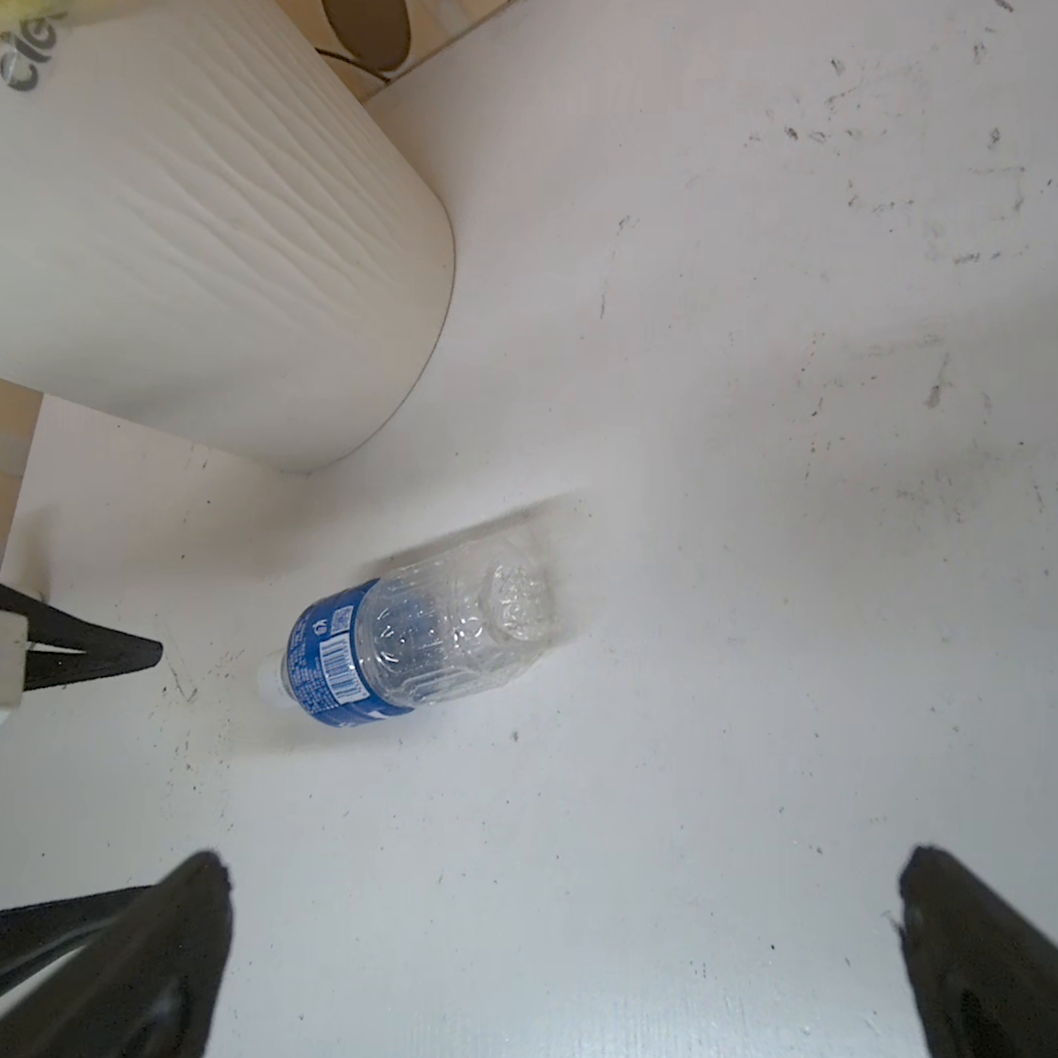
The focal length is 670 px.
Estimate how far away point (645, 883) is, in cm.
27.7
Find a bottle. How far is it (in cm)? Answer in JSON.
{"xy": [439, 630], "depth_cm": 31.0}
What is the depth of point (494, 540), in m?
0.360
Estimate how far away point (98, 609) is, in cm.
55.0
